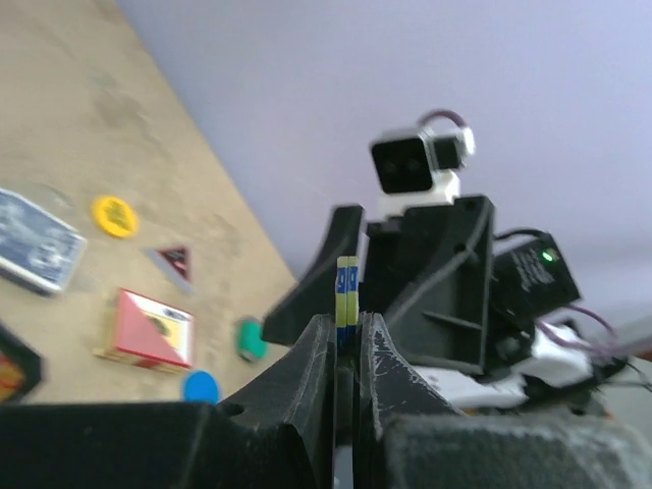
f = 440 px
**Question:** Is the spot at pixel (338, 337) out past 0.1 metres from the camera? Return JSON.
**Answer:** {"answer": true}

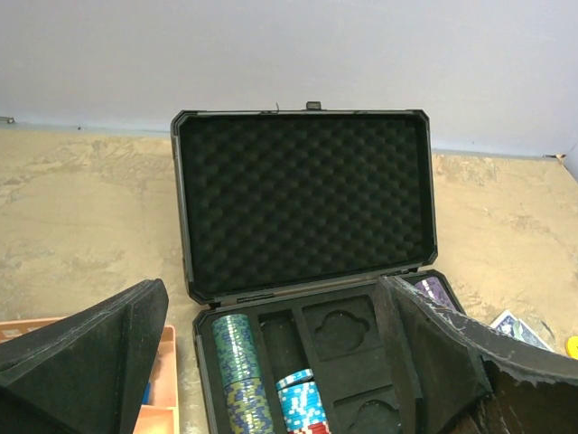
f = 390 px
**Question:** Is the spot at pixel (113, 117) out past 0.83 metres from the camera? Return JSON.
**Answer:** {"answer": false}

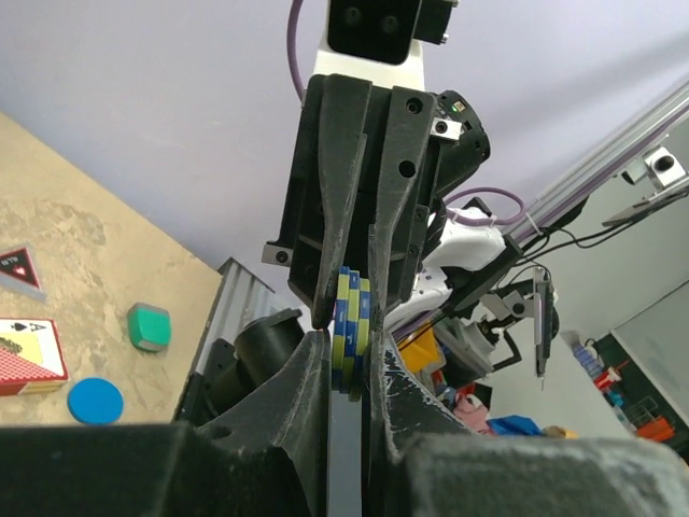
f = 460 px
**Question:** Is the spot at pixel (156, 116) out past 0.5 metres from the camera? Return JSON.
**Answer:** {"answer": true}

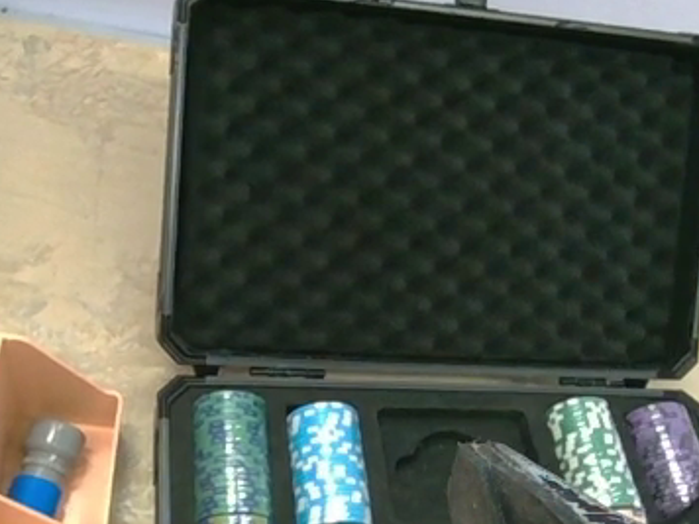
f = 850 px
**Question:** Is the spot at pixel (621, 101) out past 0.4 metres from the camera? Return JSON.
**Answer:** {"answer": true}

